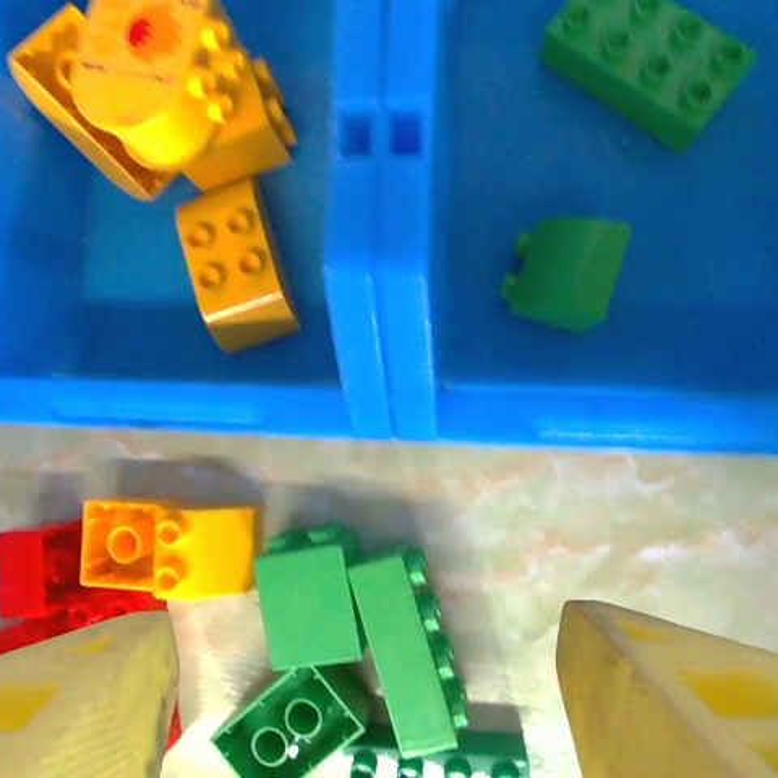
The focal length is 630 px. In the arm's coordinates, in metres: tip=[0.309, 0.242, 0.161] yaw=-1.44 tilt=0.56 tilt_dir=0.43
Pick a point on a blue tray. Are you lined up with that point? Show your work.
Blue tray: pixel (730, 347)
Where the gripper would land: (438, 524)
Error right in the picture ≈ 0.105 m
Error up in the picture ≈ 0.061 m
Picture right, in the arm's axes = (cos(yaw), sin(yaw)) = (cos(-1.44), sin(-1.44)) = (0.130, -0.991)
Picture up, in the arm's axes = (-sin(yaw), cos(yaw)) = (0.991, 0.130)
Move = error right × picture right + error up × picture up = 0.105 × (0.130, -0.991) + 0.061 × (0.991, 0.130) = (0.074, -0.096) m
Goal = tip + move = (0.309, 0.242) + (0.074, -0.096) = (0.383, 0.146) m
Distance to move = √(0.074² + (-0.096)²) = 0.121 m
Lined up (within 0.02 m)? 0.121 ≥ 0.02, so no
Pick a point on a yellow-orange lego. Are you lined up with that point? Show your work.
Yellow-orange lego: pixel (247, 312)
Where the gripper would land: (438, 524)
Error right in the picture ≈ -0.065 m
Error up in the picture ≈ 0.081 m
Picture right, in the arm's axes = (cos(yaw), sin(yaw)) = (cos(-1.44), sin(-1.44)) = (0.130, -0.991)
Picture up, in the arm's axes = (-sin(yaw), cos(yaw)) = (0.991, 0.130)
Move = error right × picture right + error up × picture up = -0.065 × (0.130, -0.991) + 0.081 × (0.991, 0.130) = (0.072, 0.075) m
Goal = tip + move = (0.309, 0.242) + (0.072, 0.075) = (0.381, 0.317) m
Distance to move = √(0.072² + 0.075²) = 0.104 m
Lined up (within 0.02 m)? 0.104 ≥ 0.02, so no
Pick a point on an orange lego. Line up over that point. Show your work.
Orange lego: pixel (250, 146)
Where the gripper would land: (438, 524)
Error right in the picture ≈ -0.061 m
Error up in the picture ≈ 0.141 m
Picture right, in the arm's axes = (cos(yaw), sin(yaw)) = (cos(-1.44), sin(-1.44)) = (0.130, -0.991)
Picture up, in the arm's axes = (-sin(yaw), cos(yaw)) = (0.991, 0.130)
Move = error right × picture right + error up × picture up = -0.061 × (0.130, -0.991) + 0.141 × (0.991, 0.130) = (0.132, 0.079) m
Goal = tip + move = (0.309, 0.242) + (0.132, 0.079) = (0.441, 0.321) m
Distance to move = √(0.132² + 0.079²) = 0.154 m
Lined up before moving (within 0.02 m)? 0.154 ≥ 0.02, so no
